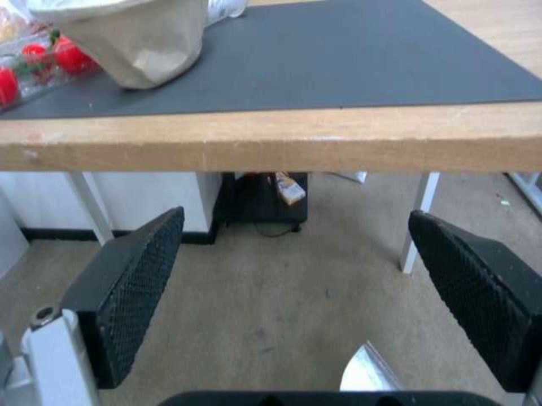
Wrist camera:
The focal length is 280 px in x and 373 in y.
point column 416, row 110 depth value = 20.3 centimeters
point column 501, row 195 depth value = 125.2 centimeters
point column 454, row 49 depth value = 28.8 centimeters
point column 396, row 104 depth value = 21.2 centimeters
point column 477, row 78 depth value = 23.5 centimeters
